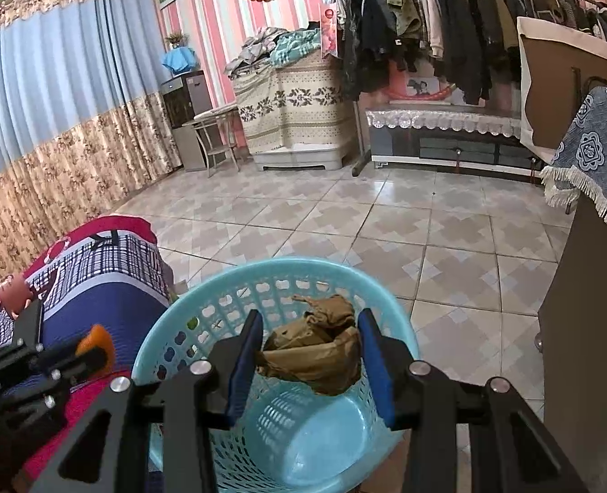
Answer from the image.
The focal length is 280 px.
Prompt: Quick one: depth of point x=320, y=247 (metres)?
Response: 1.168 metres from the camera.

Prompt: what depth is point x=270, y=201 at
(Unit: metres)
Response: Point x=270, y=201 sits about 1.651 metres away.

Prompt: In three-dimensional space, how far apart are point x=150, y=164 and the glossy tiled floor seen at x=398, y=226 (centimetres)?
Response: Just about 253.0 centimetres.

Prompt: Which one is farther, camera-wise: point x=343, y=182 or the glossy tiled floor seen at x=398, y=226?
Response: Point x=343, y=182 is the farther one.

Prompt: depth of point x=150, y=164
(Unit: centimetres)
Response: Point x=150, y=164 sits about 250.8 centimetres away.

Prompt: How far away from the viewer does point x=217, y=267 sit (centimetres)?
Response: Looks like 118.1 centimetres.

